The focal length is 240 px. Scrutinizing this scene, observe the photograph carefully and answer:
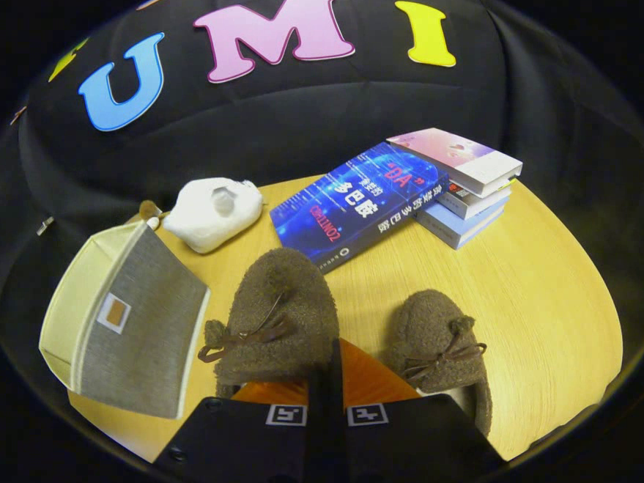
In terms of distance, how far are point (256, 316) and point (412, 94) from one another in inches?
26.99

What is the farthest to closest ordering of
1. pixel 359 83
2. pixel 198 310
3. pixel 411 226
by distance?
pixel 359 83, pixel 411 226, pixel 198 310

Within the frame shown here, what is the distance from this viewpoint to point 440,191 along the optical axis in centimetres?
32.1

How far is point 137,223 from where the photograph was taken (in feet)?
0.771

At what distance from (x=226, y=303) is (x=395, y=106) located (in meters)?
0.649

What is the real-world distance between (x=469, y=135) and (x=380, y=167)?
526 millimetres

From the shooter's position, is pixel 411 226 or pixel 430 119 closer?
pixel 411 226

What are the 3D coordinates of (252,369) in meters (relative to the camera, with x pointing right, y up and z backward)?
(-0.034, -0.070, -0.097)

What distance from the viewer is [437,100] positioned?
1.693 feet

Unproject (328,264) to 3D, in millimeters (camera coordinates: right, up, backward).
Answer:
(9, -35, -325)

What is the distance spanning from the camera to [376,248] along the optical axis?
0.356 m

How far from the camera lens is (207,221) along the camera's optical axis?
36.7 cm

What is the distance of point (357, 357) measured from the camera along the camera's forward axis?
0.112 metres

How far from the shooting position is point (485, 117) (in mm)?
562

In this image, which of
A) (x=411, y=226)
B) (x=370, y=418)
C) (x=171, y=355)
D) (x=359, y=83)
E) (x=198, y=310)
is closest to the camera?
(x=370, y=418)

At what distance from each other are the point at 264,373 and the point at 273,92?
0.610 metres

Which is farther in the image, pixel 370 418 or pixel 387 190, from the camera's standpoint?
pixel 387 190

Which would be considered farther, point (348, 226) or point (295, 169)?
point (295, 169)

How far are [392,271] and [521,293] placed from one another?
0.197 metres

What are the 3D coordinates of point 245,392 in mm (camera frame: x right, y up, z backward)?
(-33, -74, -80)

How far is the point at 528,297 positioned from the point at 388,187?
27.9 cm

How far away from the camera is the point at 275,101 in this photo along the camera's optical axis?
48.1 cm

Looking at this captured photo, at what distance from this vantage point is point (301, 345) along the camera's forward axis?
0.115 meters
